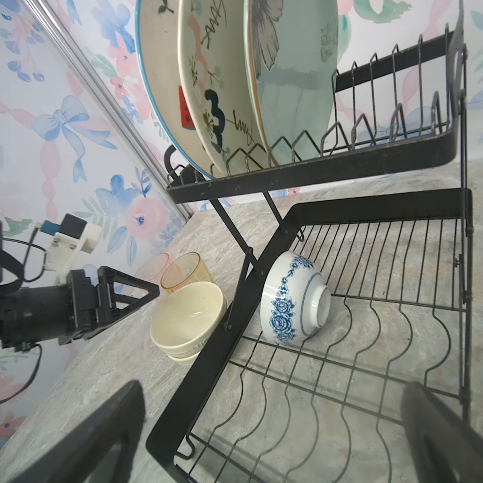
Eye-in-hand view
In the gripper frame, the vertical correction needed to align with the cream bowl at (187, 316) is 0.22 meters down.
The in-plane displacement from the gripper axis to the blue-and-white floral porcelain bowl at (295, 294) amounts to 0.03 meters to the right and 0.10 meters down.
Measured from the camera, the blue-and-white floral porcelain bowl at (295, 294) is 0.31 meters away.
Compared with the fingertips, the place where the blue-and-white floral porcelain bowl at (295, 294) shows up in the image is higher.
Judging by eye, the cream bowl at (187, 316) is 0.46 meters from the camera.
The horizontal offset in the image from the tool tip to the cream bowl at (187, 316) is 0.14 meters to the left.
